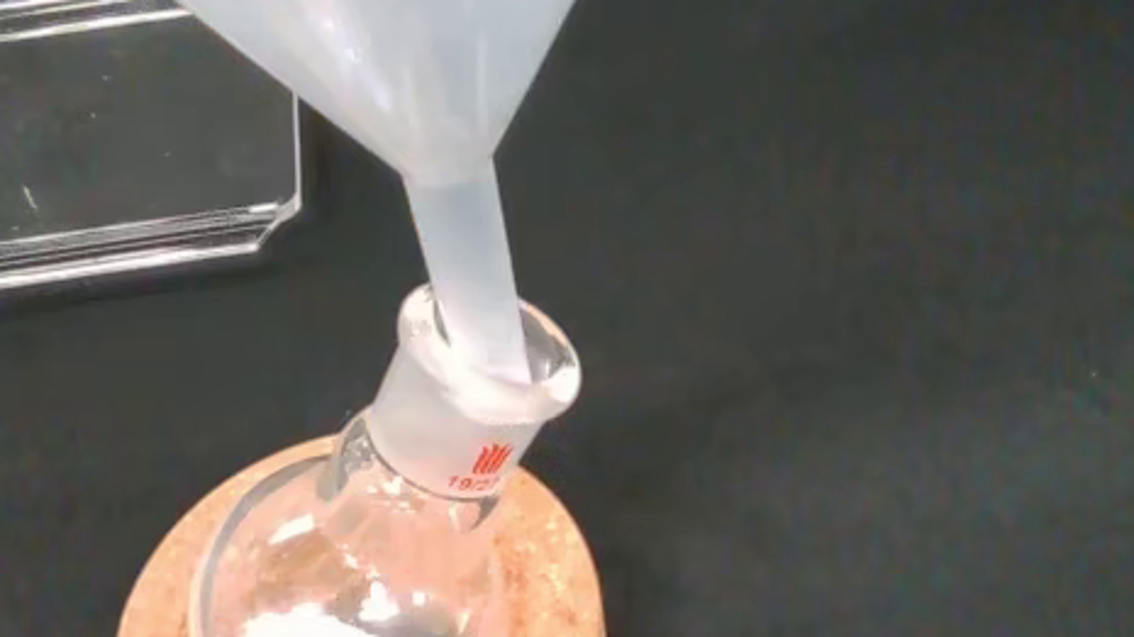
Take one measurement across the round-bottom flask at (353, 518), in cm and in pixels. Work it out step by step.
Physical size ~ 4.0 cm
Opposite edges: (252, 490), (497, 558)
Size in pixels = sqrt((497 - 252)**2 + (558 - 490)**2) = 254 px
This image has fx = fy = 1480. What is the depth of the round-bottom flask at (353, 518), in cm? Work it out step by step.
Depth = focal length * physical size / size in pixels = 1480 * 4.0 / 254 = 23.3 cm
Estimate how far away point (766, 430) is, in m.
0.294
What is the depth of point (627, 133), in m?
0.352
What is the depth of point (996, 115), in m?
0.345
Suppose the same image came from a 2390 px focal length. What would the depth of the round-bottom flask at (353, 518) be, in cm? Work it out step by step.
Depth = focal length * physical size / size in pixels = 2390 * 4.0 / 254 = 37.6 cm
